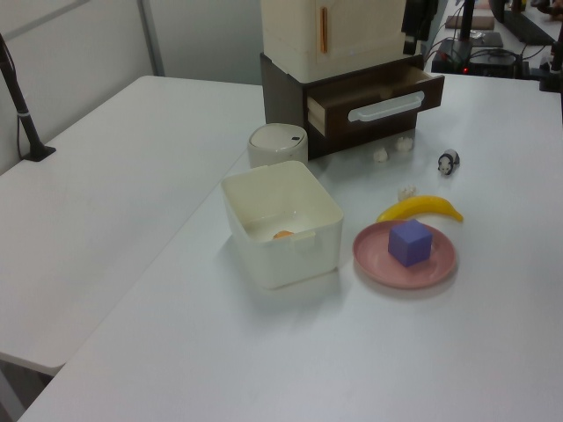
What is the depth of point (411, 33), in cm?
94.5
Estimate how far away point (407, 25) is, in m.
0.961
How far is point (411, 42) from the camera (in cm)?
96.8
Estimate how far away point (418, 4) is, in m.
0.916
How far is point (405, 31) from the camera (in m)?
0.945
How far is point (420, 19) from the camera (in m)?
0.953
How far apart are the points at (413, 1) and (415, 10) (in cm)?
1.5
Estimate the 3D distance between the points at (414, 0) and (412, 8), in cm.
1.3
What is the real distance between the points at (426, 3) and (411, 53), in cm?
8.6
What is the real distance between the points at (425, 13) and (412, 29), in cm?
4.3
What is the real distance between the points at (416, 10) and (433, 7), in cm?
9.1
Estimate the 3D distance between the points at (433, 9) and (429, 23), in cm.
3.9
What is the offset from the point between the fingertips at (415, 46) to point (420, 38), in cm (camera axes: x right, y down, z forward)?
1.8, -2.5, 3.1
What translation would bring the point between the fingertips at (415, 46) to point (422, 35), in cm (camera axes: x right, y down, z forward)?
2.0, -2.9, 2.6
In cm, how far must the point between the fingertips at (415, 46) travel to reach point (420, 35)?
4.4
